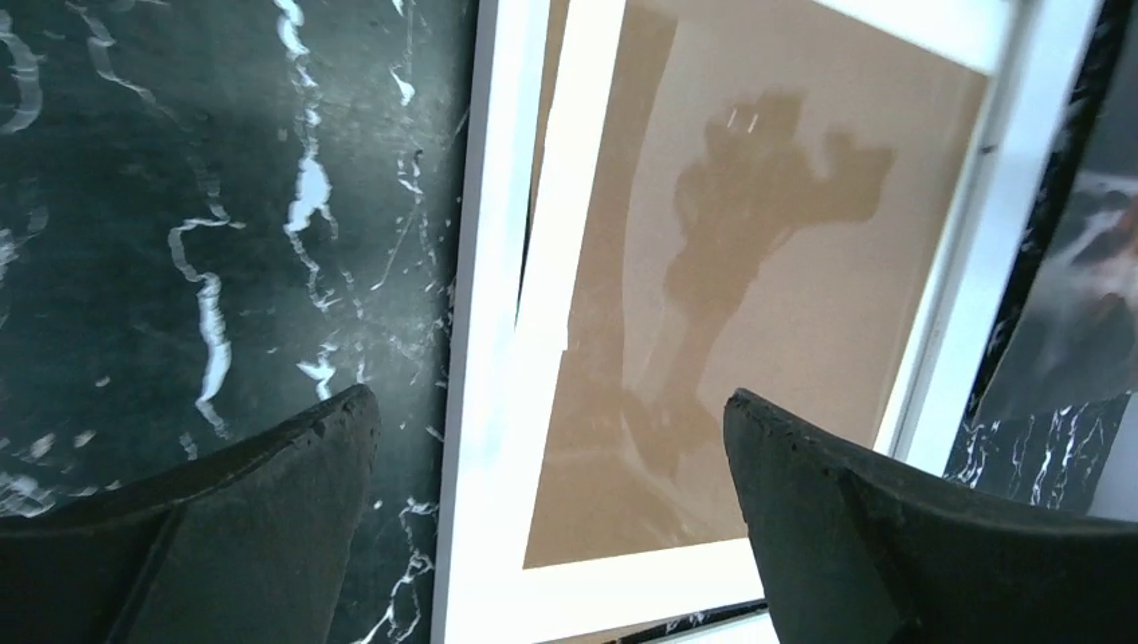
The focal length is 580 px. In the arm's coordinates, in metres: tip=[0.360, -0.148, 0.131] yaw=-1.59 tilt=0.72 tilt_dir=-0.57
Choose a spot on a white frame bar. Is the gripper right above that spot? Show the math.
White frame bar: at (503, 603)
Spot straight below the gripper: (440, 302)
Gap right in the picture ≈ 0.025 m
Gap up in the picture ≈ -0.165 m
Picture right, in the arm's axes = (cos(yaw), sin(yaw)) = (cos(-1.59), sin(-1.59)) = (-0.019, -1.000)
Picture up, in the arm's axes = (-sin(yaw), cos(yaw)) = (1.000, -0.019)
Move = gap right × picture right + gap up × picture up = 0.025 × (-0.019, -1.000) + (-0.165) × (1.000, -0.019) = (-0.165, -0.022) m
Goal = tip + move = (0.360, -0.148) + (-0.165, -0.022) = (0.195, -0.170) m
Length of the move = √((-0.165)² + (-0.022)²) = 0.166 m
Lined up (within 0.02 m)? 0.166 ≥ 0.02, so no
